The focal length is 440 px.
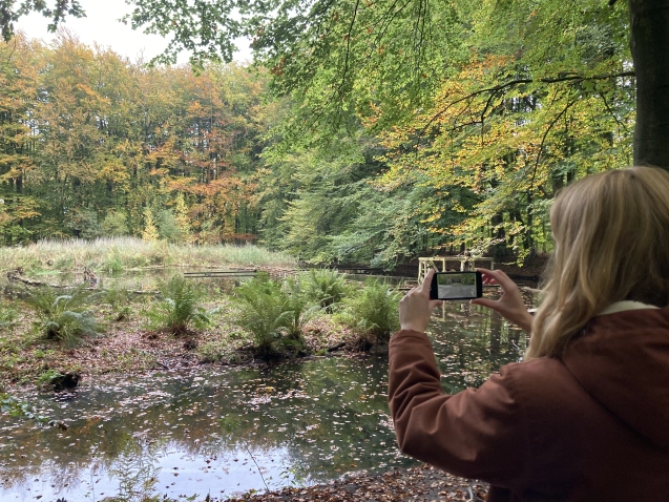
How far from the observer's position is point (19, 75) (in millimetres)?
25775

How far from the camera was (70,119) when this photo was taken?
92.3 ft

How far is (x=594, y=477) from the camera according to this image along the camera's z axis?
2.48ft

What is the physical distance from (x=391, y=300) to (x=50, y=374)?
479 cm

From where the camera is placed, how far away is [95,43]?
94.1 feet

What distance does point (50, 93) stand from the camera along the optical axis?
27292 mm

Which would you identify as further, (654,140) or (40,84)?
(40,84)

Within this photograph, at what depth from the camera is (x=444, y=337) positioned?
26.6 ft

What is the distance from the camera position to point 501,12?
478 cm

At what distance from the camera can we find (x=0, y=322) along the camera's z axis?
6.99 m

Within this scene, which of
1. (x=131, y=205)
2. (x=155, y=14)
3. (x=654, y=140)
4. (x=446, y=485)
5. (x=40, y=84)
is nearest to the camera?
(x=654, y=140)

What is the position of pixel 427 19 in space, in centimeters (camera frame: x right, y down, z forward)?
(98, -242, 462)

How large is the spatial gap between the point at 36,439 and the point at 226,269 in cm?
1608

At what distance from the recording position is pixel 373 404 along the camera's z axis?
16.3 ft

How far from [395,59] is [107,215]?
96.0 ft

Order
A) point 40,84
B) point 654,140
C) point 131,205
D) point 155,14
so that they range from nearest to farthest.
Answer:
point 654,140
point 155,14
point 40,84
point 131,205

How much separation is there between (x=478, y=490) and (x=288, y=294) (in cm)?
572

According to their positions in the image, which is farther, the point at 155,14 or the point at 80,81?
the point at 80,81

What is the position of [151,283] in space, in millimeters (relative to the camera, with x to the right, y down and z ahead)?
(-5597, 982, 13548)

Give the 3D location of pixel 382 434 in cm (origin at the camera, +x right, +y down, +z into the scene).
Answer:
(46, 176, 424)

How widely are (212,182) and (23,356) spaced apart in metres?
28.1

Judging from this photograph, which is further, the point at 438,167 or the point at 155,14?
the point at 438,167

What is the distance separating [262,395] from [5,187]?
1190 inches
